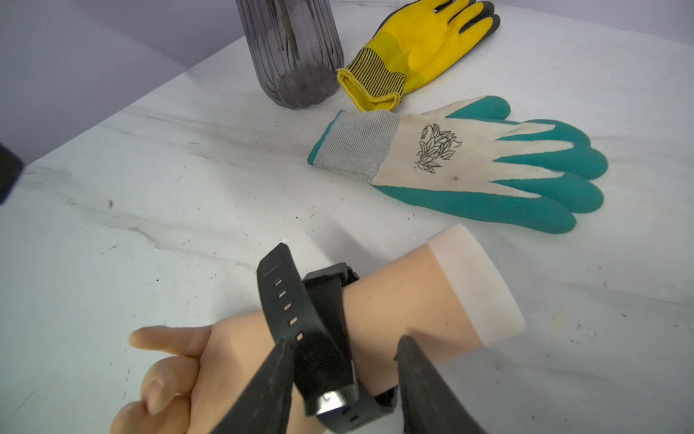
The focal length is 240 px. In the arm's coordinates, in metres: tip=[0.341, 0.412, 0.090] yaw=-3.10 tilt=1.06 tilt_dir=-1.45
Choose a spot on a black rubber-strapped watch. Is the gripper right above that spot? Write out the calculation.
Black rubber-strapped watch: pixel (319, 337)
Where the gripper would land: (346, 352)
Offset right in the picture ≈ -0.011 m
Offset up in the picture ≈ 0.004 m
Picture right, in the arm's axes = (cos(yaw), sin(yaw)) = (cos(-3.10), sin(-3.10)) = (-0.999, -0.042)
Picture up, in the arm's axes = (-sin(yaw), cos(yaw)) = (0.042, -0.999)
Move = offset right · picture right + offset up · picture up = -0.011 · (-0.999, -0.042) + 0.004 · (0.042, -0.999) = (0.011, -0.004) m
Goal = tip + move = (0.341, 0.412) + (0.011, -0.004) = (0.352, 0.408) m
Length of the move = √(0.011² + (-0.004)²) = 0.012 m
Lined up (within 0.02 m)? 0.012 < 0.02, so yes
